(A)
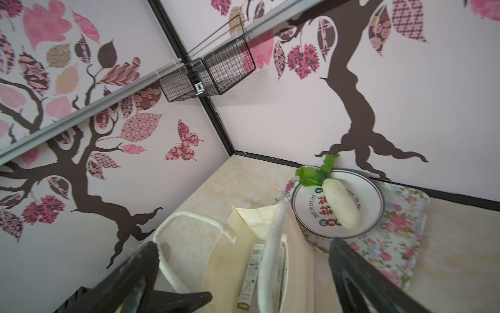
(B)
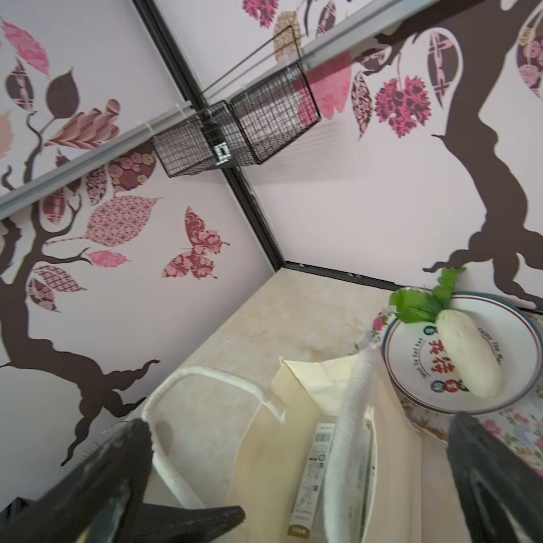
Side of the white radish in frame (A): right.
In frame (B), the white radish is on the right.
